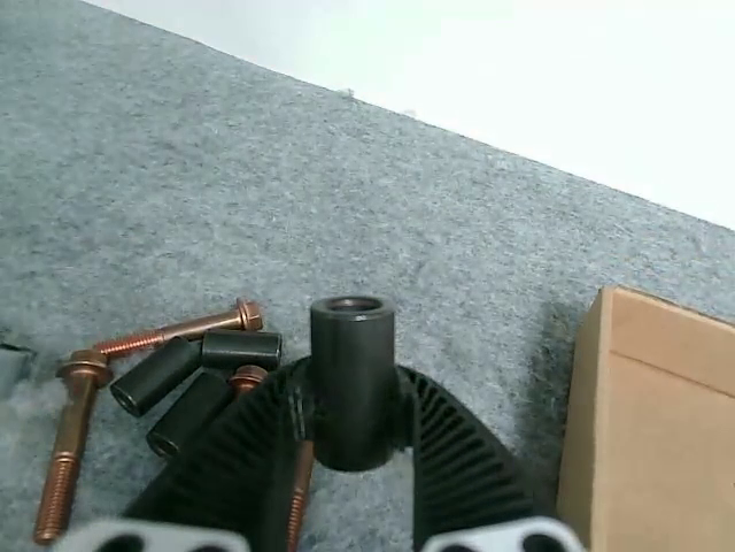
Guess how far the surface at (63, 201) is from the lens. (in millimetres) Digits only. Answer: 300
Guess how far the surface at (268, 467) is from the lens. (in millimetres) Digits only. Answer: 90
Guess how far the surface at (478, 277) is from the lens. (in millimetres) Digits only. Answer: 311
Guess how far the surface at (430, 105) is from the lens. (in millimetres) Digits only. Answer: 446
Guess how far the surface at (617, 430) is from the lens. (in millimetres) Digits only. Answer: 243
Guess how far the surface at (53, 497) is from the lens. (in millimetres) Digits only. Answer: 177
